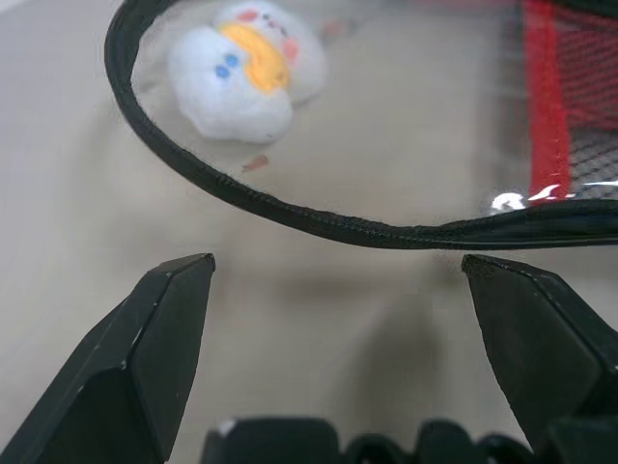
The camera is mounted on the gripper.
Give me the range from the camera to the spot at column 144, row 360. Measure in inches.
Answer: 2.4 inches
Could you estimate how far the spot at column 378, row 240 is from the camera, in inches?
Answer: 3.5 inches
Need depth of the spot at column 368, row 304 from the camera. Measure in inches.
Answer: 4.1 inches
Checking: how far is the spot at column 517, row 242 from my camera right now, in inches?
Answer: 3.7 inches
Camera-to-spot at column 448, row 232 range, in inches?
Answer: 3.7 inches
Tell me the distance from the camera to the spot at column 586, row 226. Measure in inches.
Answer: 3.5 inches
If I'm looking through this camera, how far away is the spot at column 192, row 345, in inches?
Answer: 3.2 inches
